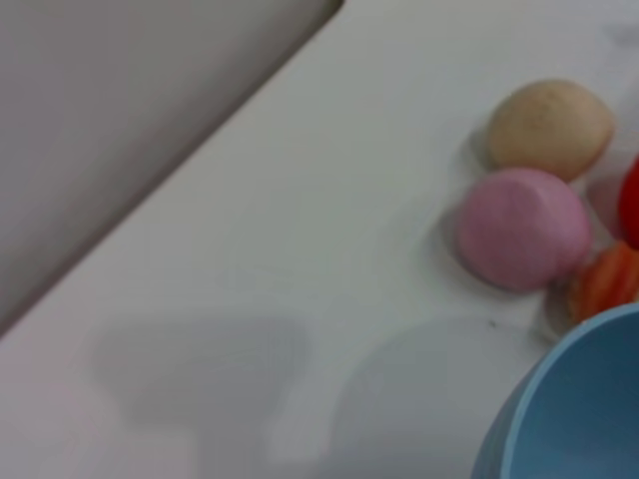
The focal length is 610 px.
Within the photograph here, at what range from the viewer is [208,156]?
362 millimetres

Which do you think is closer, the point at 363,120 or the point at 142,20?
the point at 142,20

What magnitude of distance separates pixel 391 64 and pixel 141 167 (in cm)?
17.1

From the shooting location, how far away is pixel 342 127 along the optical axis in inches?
14.58

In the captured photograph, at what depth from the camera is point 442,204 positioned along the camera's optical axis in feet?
1.126

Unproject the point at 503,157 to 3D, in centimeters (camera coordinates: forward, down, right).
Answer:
(33.4, -4.7, 10.4)

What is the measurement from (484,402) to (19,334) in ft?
0.765

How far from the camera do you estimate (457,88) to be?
38.2 centimetres

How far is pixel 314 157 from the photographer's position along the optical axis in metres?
0.360

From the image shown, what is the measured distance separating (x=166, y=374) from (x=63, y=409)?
1.96 inches

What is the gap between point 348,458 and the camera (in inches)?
11.02

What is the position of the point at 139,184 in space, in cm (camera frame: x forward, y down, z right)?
(37.7, -3.6, -10.7)

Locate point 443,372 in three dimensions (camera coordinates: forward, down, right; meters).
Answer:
(0.298, 0.064, 0.064)

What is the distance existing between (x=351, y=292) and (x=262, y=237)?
59 mm

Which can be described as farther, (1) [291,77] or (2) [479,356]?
(1) [291,77]

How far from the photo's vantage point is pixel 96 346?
12.11 inches

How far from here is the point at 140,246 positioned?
1.095ft

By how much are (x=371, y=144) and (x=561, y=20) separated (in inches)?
6.42

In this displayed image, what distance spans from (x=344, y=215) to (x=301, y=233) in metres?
0.027

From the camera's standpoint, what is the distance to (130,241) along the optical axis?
0.336 meters
